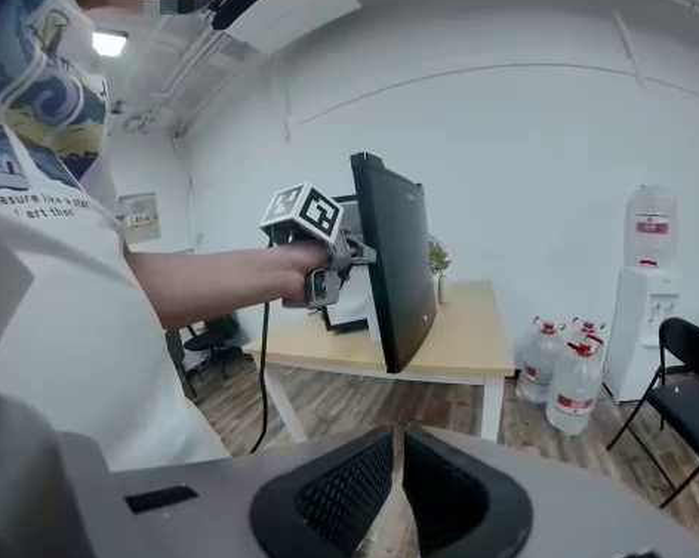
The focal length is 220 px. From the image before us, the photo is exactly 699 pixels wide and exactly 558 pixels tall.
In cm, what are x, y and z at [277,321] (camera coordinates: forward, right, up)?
(227.9, -73.8, -41.9)

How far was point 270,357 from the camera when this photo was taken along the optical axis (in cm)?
83.5

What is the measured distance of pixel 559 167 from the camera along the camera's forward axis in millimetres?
913

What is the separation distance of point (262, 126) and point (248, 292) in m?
2.26

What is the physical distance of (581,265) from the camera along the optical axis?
0.91 metres

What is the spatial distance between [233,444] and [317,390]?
2.445 ft

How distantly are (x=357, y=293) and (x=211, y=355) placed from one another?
2.72m

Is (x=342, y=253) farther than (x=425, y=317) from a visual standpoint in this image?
No

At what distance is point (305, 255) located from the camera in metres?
0.31

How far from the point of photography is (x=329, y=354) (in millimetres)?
695

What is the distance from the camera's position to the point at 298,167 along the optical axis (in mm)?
1799

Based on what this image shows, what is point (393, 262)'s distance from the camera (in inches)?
18.45

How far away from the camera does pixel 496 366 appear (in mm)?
424

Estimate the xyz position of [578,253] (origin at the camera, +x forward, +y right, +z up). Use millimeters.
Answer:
(916, 1317, 214)

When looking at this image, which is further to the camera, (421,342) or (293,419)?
(293,419)

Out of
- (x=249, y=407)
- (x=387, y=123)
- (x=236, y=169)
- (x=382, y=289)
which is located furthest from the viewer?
(x=236, y=169)

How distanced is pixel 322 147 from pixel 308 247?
1.67 meters

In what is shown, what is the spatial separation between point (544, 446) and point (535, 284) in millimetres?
944

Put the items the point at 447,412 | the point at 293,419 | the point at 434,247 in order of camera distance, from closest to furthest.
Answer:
1. the point at 434,247
2. the point at 293,419
3. the point at 447,412

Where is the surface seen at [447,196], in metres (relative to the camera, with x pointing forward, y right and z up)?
(1.282, 0.581, 0.530)

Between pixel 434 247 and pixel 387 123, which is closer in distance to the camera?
pixel 434 247

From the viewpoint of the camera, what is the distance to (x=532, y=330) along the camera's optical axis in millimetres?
1108

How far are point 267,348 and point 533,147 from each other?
1729 mm
